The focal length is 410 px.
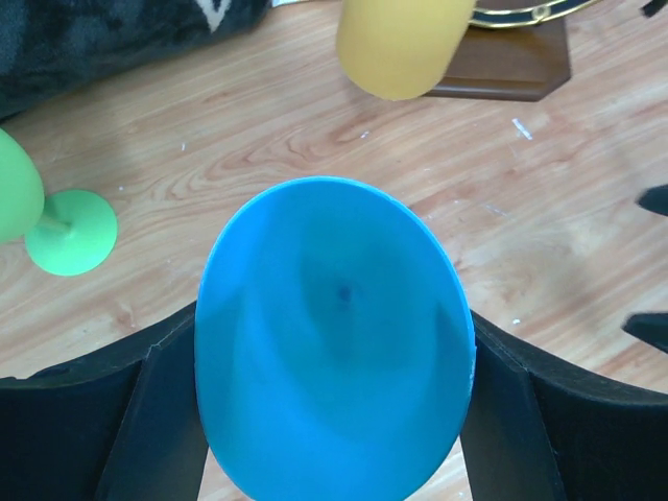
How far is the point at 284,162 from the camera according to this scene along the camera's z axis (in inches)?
14.54

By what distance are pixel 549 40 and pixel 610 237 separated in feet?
0.669

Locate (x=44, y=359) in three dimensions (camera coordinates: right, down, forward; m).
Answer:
(-0.237, 0.084, 0.322)

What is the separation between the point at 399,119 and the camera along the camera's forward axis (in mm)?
387

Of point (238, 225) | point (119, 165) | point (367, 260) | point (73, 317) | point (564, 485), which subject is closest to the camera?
point (564, 485)

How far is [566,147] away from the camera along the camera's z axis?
1.302 ft

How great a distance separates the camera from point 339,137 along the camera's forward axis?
379 millimetres

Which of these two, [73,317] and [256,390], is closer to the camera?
[256,390]

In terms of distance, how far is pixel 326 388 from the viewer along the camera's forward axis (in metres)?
0.142

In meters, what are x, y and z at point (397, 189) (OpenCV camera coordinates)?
(0.052, -0.059, 0.374)

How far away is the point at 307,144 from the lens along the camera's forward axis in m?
0.374

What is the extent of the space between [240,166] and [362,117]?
12.3 centimetres

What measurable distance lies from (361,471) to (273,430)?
0.028m

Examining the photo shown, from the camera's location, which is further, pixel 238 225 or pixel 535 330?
pixel 535 330

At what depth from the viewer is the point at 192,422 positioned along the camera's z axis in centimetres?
10.5

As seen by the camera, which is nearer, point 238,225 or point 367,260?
point 238,225

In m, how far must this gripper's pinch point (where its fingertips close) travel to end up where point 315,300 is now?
0.009

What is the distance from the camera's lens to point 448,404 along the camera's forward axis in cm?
11.4

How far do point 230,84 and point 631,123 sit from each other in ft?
1.315

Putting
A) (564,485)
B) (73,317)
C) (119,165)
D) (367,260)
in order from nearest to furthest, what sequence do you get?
(564,485) < (367,260) < (73,317) < (119,165)

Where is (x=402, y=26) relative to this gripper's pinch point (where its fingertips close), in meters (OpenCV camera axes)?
(0.035, -0.144, 0.074)

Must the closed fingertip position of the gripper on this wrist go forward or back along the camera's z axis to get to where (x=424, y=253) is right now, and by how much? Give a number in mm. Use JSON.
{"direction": "back", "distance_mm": 29}

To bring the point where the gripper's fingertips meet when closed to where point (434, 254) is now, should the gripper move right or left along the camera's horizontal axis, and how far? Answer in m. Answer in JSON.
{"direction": "right", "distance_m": 0.028}

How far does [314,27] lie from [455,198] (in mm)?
217

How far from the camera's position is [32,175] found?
0.239 meters

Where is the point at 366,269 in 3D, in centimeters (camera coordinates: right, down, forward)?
(0.9, 0.6, 14.6)

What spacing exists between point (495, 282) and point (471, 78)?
0.194 metres
